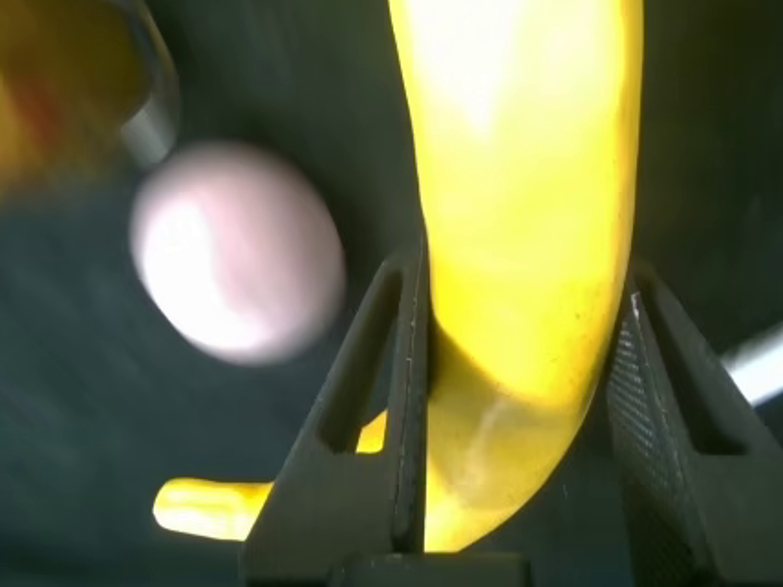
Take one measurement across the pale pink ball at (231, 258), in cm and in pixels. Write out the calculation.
Actual span ≈ 6.5 cm
Edge pixels: (161, 311), (315, 195)
Apparent span = √((315 - 161)² + (311 - 195)²) = 193 px
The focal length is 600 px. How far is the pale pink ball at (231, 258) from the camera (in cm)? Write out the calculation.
Depth = focal length × actual span / apparent span = 600 × 6.5 / 193 = 20.2 cm
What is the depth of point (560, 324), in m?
0.095
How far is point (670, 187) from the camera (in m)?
0.196
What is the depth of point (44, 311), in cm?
26.5
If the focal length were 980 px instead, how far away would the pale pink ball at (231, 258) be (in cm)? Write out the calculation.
Depth = focal length × actual span / apparent span = 980 × 6.5 / 193 = 33.0 cm
